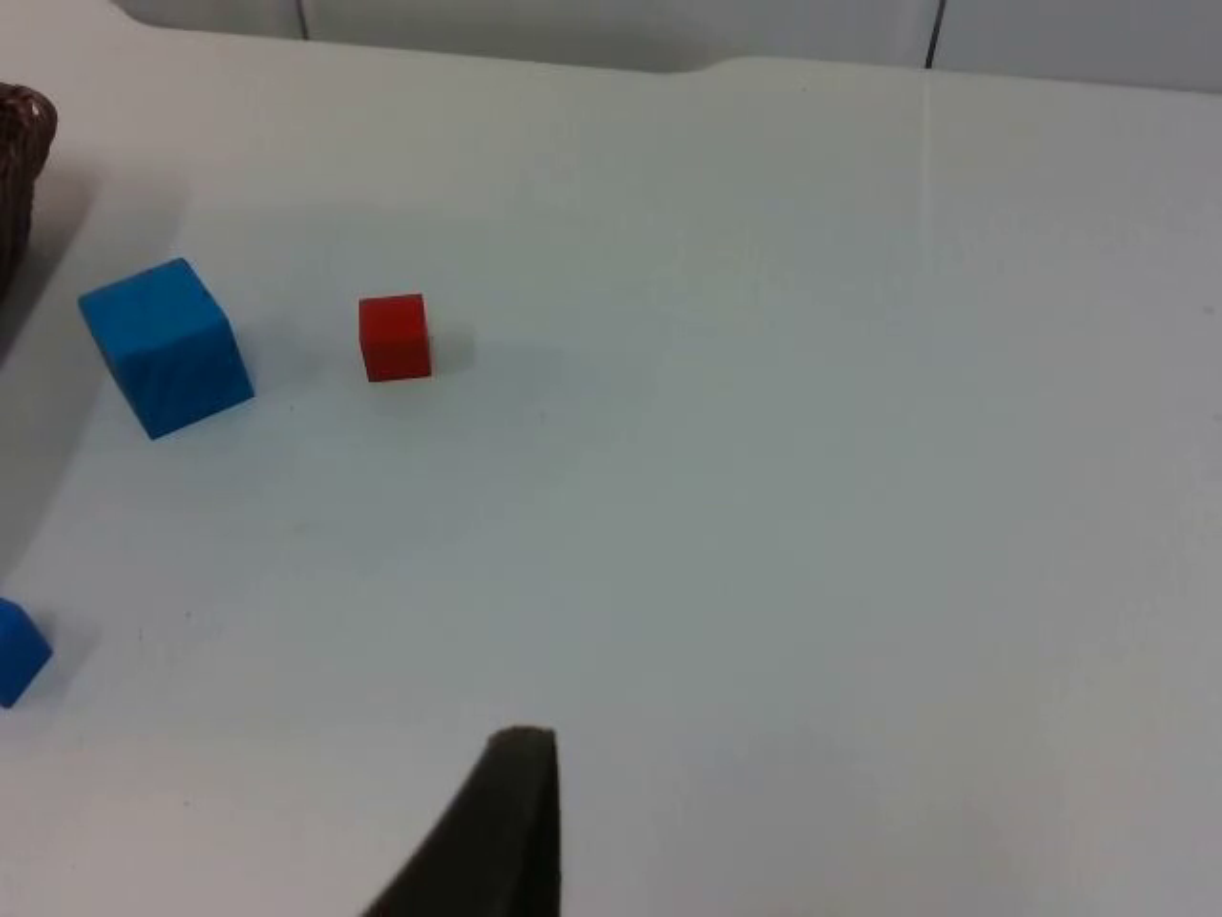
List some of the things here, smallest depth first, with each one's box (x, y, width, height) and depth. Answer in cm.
- blue cube: [80, 258, 174, 181]; 49.9 cm
- red cube: [359, 294, 73, 88]; 53.2 cm

